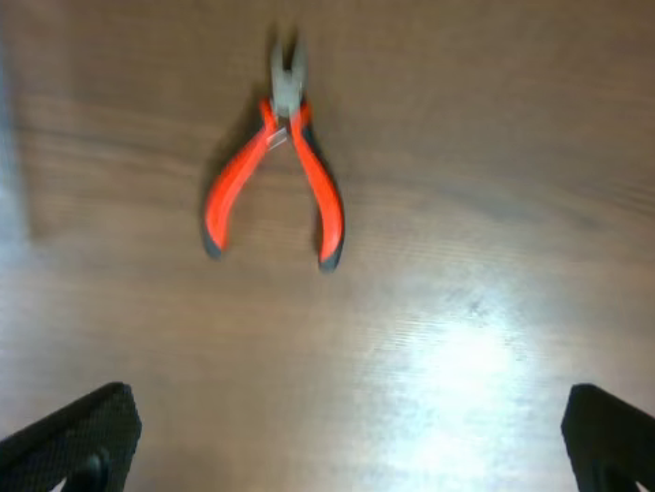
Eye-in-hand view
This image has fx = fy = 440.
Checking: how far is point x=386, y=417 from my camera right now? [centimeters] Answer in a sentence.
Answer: The estimated depth of point x=386, y=417 from the camera is 28.5 centimeters.
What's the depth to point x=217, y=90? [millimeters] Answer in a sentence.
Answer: From the viewpoint of this photo, point x=217, y=90 is 209 millimeters away.
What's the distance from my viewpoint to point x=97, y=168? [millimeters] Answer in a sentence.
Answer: Point x=97, y=168 is at a depth of 224 millimeters.
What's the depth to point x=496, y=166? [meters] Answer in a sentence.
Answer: Point x=496, y=166 lies at roughly 0.220 meters from the camera.
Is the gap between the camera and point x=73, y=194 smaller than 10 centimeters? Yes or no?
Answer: No.
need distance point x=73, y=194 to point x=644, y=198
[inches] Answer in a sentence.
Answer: distance from point x=73, y=194 to point x=644, y=198 is roughly 11.7 inches
